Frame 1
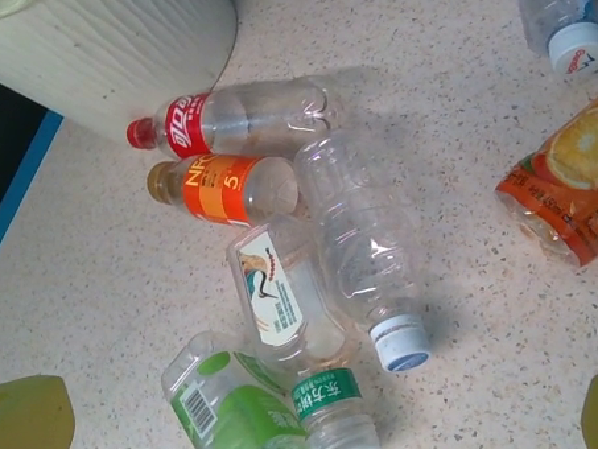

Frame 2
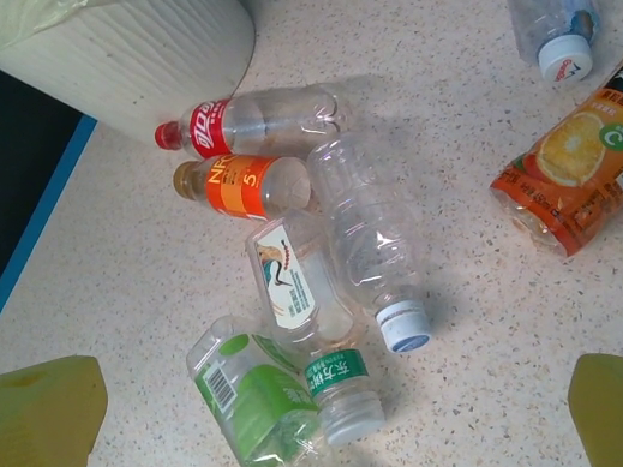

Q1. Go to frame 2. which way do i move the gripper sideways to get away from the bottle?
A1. left

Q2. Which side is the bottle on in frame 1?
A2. right

